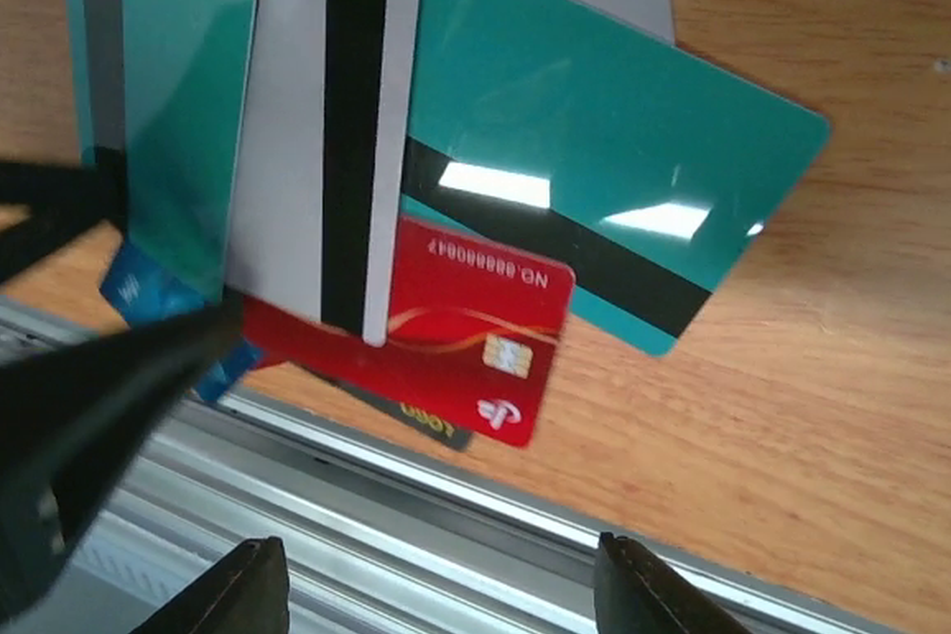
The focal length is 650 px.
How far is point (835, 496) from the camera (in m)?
0.134
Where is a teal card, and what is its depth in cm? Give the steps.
Pixel: (575, 140)
Edges: (413, 82), (749, 241)
Size in pixels = sqrt((749 - 413)^2 + (241 - 82)^2) = 372 px
Real size ≈ 6.8 cm
Depth = focal length * real size / size in pixels = 650 * 6.8 / 372 = 11.9 cm
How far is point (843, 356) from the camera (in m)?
0.118
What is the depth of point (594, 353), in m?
0.141
